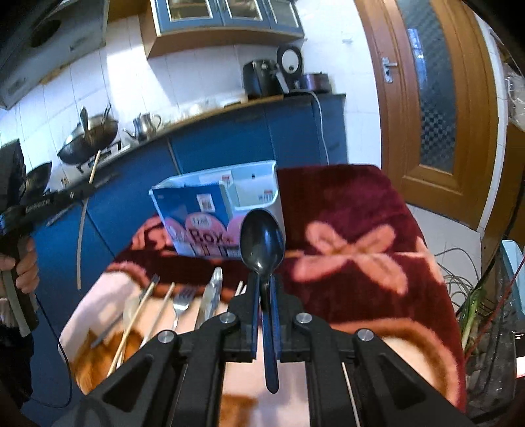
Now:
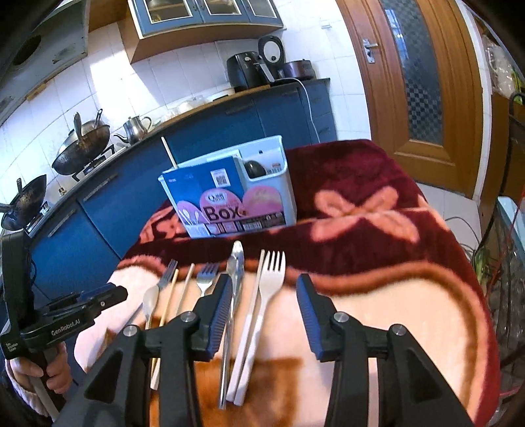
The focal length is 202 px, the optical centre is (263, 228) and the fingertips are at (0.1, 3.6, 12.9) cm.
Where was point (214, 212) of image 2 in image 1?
[198, 234]
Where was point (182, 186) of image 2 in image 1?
[169, 204]
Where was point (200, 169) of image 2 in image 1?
[187, 191]
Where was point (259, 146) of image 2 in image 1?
[253, 169]
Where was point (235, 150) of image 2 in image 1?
[228, 171]
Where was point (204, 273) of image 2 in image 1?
[182, 295]
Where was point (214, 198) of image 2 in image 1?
[199, 221]
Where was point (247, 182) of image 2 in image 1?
[233, 210]
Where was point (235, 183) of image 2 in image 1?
[220, 210]
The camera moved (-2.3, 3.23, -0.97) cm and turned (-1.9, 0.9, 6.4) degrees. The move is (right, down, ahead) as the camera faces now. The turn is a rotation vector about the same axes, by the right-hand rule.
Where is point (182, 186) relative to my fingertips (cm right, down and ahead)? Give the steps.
Match in image 1: (169, 204)
Lens distortion: too large to triangulate
Estimated depth ≈ 26.3 cm
Right of the camera ≈ -11.3 cm
Down from the camera ≈ -5.9 cm
From the fingertips = (right, down, depth) - fingertips = (-11.3, -5.9, 26.3) - (0.1, 3.6, 12.9) = (-11.4, -9.5, 13.4) cm
Between the fingers? no
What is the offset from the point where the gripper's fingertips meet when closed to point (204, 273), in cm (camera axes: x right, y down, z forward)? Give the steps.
Match in image 1: (182, 295)
Lens distortion: too large to triangulate
Estimated depth ≈ 24.1 cm
Right of the camera ≈ -7.3 cm
Down from the camera ≈ 5.6 cm
From the fingertips = (right, down, depth) - fingertips = (-7.3, 5.6, 24.1) - (0.1, 3.6, 12.9) = (-7.4, 2.0, 11.2) cm
Between the fingers? no
